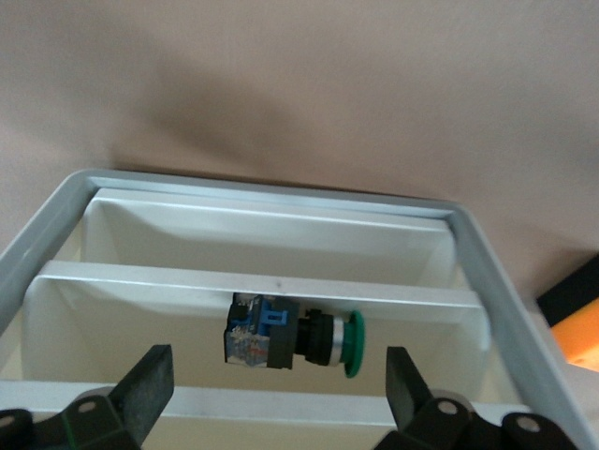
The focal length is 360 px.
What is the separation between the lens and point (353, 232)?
26.5cm

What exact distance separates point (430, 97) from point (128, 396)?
0.218 metres

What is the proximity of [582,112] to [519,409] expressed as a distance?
182mm

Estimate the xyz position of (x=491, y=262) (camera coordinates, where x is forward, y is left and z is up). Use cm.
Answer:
(22.7, -11.9, -2.1)

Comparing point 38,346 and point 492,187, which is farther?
point 492,187

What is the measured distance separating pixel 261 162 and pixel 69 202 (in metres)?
0.126

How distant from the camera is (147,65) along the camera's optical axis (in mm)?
214

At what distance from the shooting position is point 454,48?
0.666 feet

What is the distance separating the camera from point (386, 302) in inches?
8.16

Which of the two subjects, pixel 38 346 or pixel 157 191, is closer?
pixel 38 346

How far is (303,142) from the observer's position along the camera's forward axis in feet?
0.805

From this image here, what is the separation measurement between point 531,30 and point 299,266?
21.0 cm

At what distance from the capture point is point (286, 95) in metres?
0.224

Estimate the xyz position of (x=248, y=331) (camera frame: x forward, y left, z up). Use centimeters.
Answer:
(20.0, 3.0, -5.6)

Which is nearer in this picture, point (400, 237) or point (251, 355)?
point (251, 355)

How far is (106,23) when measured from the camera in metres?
0.200

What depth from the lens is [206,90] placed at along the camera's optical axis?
0.733 ft

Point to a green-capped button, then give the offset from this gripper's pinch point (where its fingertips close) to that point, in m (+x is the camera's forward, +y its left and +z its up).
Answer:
(295, 338), offset (0.036, -0.006, 0.002)
